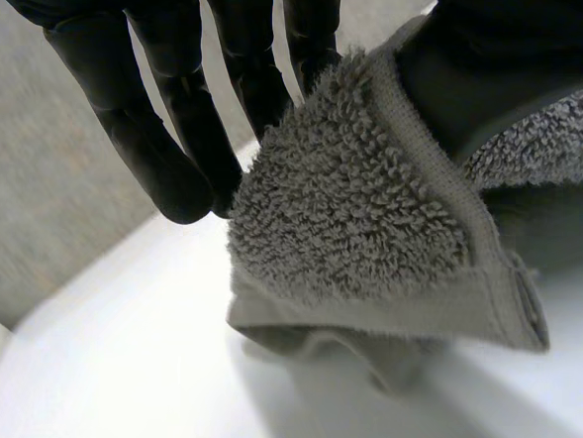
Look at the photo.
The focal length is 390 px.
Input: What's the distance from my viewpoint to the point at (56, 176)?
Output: 61.9 cm
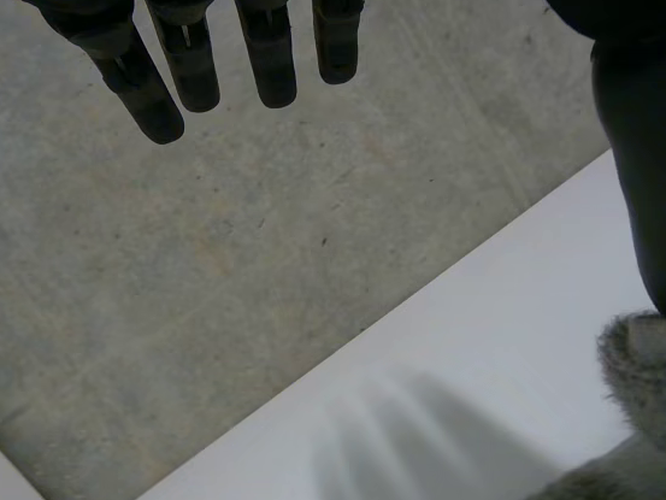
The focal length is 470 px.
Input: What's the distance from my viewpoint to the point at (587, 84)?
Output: 51.9 cm
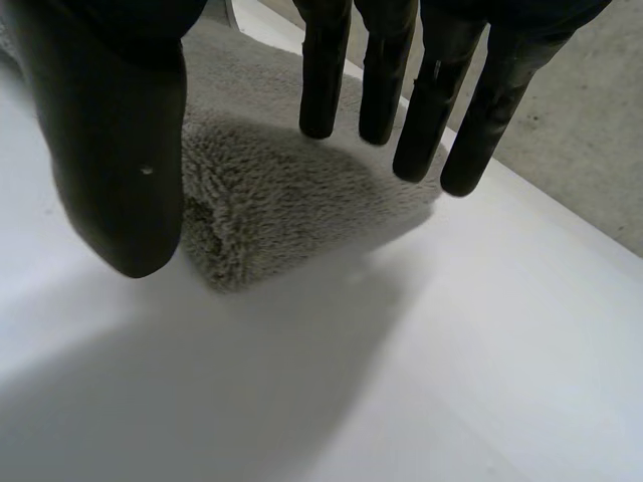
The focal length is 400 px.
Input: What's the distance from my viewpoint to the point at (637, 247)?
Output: 54.7 cm
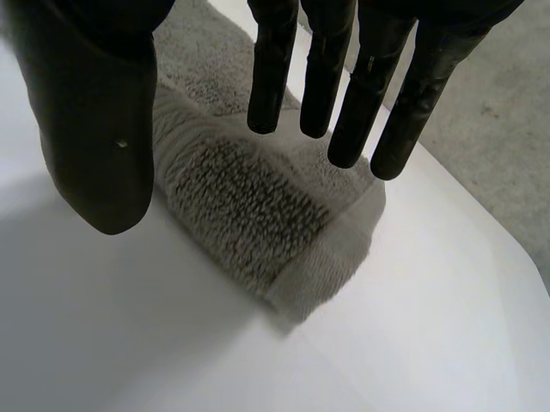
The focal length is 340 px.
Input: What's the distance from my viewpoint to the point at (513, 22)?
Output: 49.1 cm
